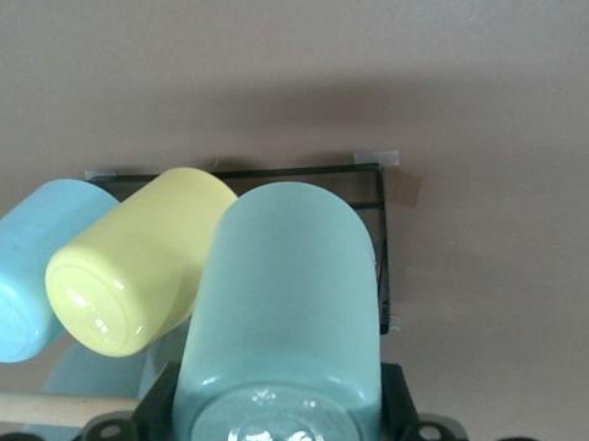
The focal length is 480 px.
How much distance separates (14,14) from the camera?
13.25 inches

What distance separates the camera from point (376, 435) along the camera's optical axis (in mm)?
124

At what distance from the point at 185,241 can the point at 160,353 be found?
90mm

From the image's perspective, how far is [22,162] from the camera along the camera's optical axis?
1.250 feet

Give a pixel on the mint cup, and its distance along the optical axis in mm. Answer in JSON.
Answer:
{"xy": [282, 348], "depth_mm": 118}

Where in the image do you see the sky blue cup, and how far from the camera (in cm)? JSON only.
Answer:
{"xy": [12, 284], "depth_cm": 22.6}

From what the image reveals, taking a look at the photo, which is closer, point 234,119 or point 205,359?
point 205,359

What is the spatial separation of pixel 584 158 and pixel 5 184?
0.431m

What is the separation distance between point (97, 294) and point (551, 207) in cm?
28.0

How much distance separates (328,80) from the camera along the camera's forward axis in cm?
30.9

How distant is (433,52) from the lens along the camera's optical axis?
28.9 centimetres

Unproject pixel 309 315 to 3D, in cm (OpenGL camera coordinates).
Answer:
(0.4, -2.5, -12.8)

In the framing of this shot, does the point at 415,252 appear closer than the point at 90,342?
No

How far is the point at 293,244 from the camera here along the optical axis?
6.02 inches

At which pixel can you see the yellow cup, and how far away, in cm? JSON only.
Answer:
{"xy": [138, 277], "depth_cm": 21.7}

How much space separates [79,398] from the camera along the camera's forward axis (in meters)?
0.228

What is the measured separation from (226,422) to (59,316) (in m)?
0.140

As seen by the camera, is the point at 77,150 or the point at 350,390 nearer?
the point at 350,390

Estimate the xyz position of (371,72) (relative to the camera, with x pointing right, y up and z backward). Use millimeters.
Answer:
(49, 95, -301)

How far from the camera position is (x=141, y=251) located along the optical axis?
22.3 cm
